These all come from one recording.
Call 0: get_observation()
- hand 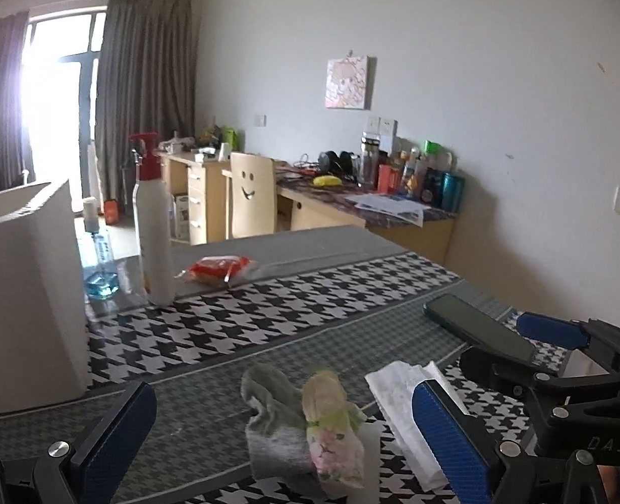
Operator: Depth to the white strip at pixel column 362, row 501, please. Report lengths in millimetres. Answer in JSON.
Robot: {"value_mm": 143}
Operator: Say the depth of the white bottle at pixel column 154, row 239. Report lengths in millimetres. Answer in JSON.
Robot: {"value_mm": 298}
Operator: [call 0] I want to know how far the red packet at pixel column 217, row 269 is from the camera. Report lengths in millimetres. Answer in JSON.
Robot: {"value_mm": 382}
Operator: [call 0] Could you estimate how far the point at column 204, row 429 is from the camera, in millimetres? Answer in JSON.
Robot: {"value_mm": 188}
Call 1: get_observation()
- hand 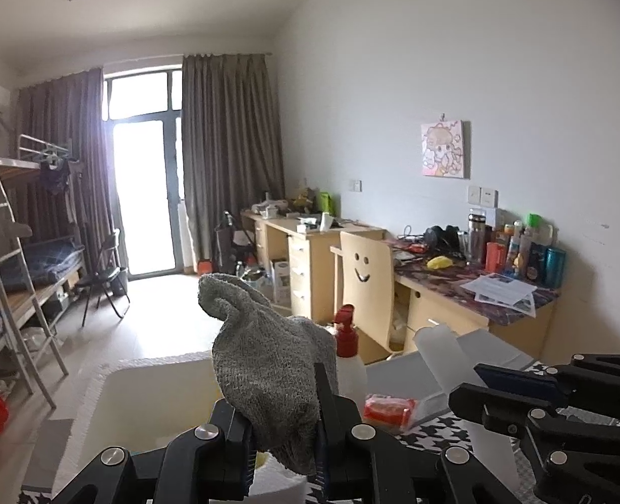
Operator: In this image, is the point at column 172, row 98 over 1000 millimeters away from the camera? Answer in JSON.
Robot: {"value": true}
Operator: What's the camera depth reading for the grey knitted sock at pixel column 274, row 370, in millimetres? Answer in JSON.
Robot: {"value_mm": 96}
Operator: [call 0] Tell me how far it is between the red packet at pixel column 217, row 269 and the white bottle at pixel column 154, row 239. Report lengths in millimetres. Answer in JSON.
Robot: {"value_mm": 103}
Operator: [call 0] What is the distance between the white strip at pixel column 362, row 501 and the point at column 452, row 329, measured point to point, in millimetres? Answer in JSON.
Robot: {"value_mm": 248}
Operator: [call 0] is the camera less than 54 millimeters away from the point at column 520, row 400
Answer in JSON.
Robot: {"value": false}
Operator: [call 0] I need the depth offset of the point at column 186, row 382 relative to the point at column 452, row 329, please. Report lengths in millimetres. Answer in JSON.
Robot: {"value_mm": -111}
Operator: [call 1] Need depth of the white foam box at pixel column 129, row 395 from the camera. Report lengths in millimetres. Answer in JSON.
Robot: {"value_mm": 238}
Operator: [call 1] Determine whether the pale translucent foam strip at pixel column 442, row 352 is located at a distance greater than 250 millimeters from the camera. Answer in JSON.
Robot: {"value": false}
